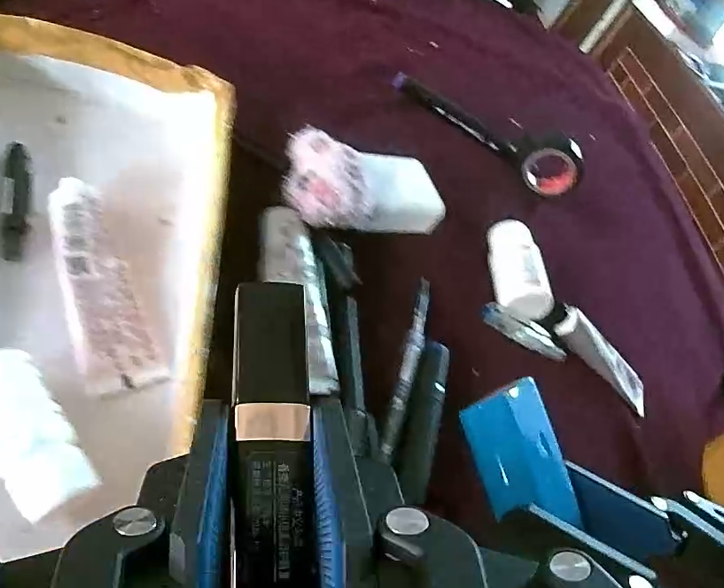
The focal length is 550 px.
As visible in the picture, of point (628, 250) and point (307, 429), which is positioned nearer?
point (307, 429)

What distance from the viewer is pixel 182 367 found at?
0.704 ft

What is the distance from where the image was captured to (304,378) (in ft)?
0.39

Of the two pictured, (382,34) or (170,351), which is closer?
(170,351)

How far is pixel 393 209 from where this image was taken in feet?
1.03

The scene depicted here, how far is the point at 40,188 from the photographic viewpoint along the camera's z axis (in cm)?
23.0

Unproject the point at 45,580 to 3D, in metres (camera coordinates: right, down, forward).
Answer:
(-0.045, 0.044, 0.063)

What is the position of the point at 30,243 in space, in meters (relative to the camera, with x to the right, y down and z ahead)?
(-0.149, -0.023, 0.212)

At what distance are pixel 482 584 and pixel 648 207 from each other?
635 mm

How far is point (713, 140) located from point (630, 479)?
1107mm

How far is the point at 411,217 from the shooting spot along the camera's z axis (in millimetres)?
328

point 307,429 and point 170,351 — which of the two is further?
point 170,351

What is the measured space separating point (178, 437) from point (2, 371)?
2.75 inches

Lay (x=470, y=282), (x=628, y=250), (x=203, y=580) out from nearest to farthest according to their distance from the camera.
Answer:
(x=203, y=580) < (x=470, y=282) < (x=628, y=250)

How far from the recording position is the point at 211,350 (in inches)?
9.23

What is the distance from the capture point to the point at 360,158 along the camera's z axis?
0.980 feet

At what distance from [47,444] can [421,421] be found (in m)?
0.17

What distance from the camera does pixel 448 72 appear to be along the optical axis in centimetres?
51.5

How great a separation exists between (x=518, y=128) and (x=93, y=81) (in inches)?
15.92

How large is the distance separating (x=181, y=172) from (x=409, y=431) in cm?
18.0

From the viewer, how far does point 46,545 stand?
15.5 cm

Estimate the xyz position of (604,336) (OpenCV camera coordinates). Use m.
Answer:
(0.192, 0.033, 0.396)

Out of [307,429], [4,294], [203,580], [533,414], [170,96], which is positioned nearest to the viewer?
[203,580]
